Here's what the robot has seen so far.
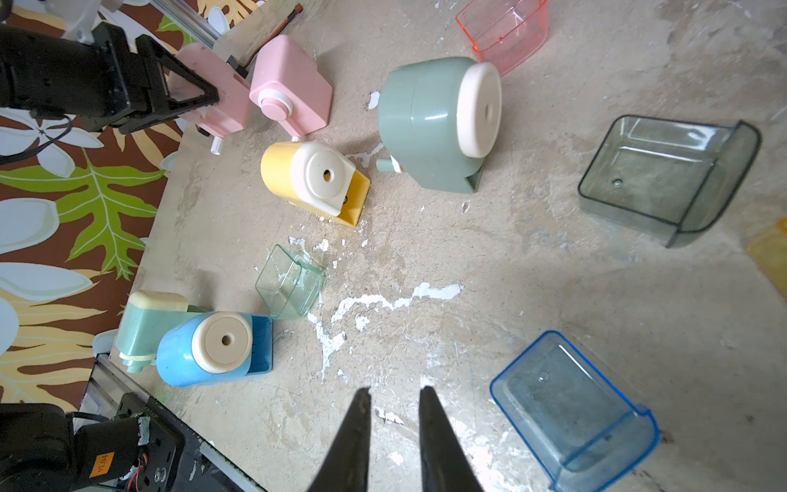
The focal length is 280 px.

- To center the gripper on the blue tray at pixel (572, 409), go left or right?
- right
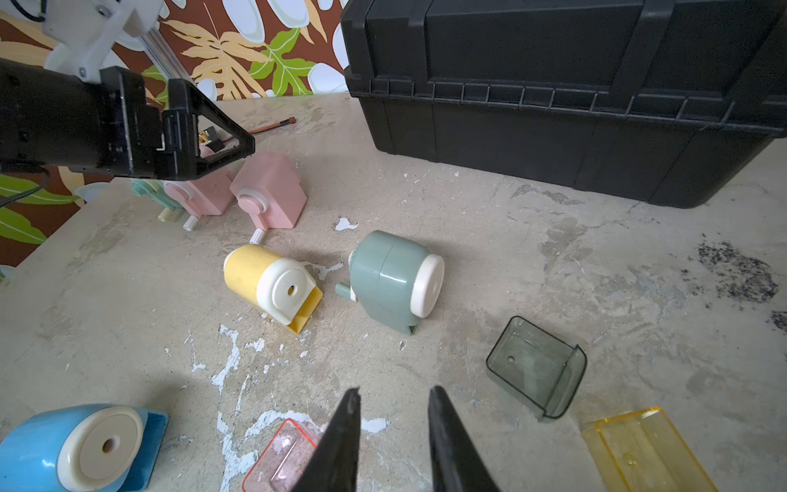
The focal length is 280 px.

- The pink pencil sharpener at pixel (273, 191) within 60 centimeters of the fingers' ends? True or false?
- true
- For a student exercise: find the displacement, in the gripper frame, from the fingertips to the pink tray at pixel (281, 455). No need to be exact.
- 9 centimeters left; 16 centimeters down; 7 centimeters forward
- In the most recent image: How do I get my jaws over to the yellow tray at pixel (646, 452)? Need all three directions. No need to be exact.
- 17 centimeters right; 12 centimeters down; 5 centimeters forward
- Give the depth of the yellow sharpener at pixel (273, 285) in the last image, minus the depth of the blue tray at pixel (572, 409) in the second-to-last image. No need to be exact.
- 7 centimeters
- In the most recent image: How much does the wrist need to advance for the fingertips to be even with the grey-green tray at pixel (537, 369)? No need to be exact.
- 10 centimeters
